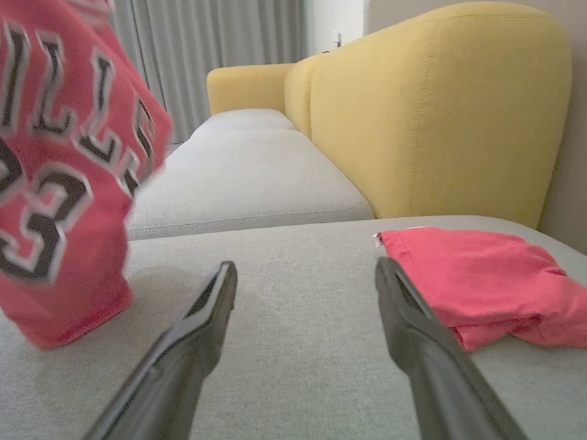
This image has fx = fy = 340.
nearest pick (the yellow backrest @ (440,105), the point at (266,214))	the yellow backrest @ (440,105)
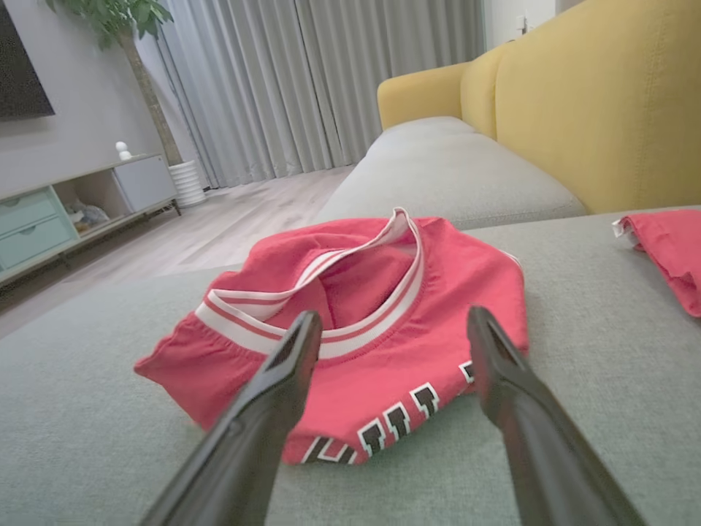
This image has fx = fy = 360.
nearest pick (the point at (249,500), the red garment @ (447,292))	the point at (249,500)
